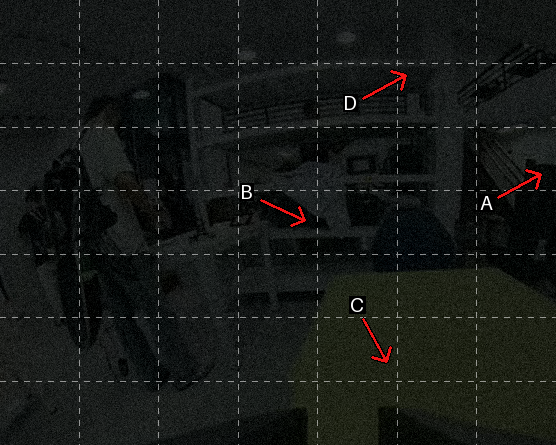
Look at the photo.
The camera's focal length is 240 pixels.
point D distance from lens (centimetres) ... 162.6
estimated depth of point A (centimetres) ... 95.8
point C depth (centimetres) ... 33.7
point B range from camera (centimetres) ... 201.4
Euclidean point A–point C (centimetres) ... 162.5
